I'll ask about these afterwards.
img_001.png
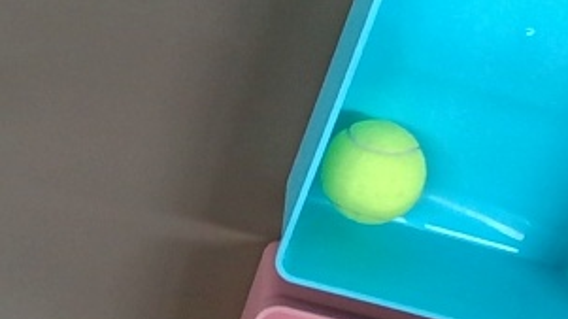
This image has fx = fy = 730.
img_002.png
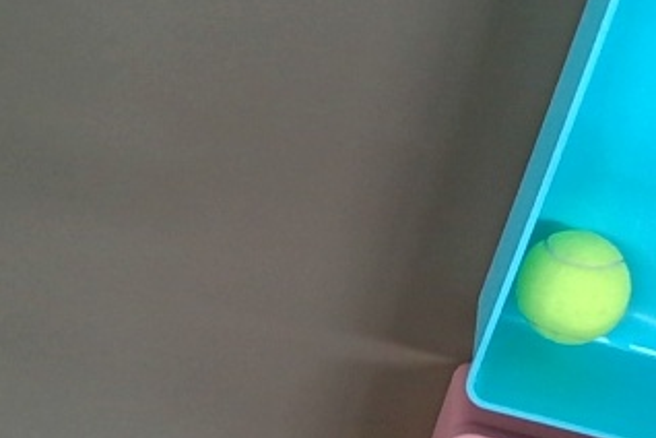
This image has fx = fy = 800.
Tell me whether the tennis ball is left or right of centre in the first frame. right
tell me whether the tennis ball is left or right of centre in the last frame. right
